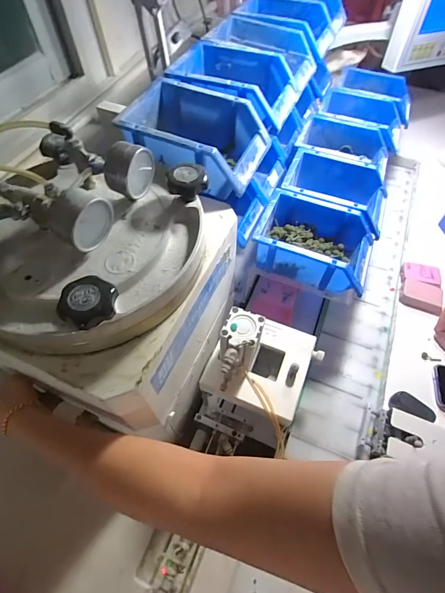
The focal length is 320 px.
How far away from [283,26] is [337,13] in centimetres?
21.4

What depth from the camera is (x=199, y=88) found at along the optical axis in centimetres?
44.2

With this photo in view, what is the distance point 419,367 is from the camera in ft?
1.844

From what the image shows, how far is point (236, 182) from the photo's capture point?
0.407 metres

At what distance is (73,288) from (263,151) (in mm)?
328

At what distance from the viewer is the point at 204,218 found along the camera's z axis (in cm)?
40.6

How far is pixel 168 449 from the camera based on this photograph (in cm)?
31.2

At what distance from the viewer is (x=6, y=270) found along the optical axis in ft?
1.031

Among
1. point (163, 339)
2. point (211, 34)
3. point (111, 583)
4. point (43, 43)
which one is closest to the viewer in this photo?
point (163, 339)

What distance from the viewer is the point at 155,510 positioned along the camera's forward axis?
25.3 centimetres

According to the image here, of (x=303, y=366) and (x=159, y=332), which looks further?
(x=303, y=366)

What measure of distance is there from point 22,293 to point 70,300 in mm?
76

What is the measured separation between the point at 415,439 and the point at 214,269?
1.214 feet

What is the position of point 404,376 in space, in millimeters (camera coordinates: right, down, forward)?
(318, 140, 565)

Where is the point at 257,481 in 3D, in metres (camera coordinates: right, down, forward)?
(0.028, 0.144, 0.253)

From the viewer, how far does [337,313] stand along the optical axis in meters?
0.594

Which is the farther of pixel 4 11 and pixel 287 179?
pixel 4 11

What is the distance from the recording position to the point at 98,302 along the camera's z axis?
253 mm

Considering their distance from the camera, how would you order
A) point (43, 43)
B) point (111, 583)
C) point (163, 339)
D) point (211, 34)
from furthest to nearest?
point (43, 43)
point (211, 34)
point (111, 583)
point (163, 339)

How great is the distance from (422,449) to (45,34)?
3.109 feet

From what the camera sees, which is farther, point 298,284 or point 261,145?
point 298,284

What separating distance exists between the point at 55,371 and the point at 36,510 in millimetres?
303

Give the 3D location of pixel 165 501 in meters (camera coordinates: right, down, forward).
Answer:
(-0.045, 0.161, 0.253)
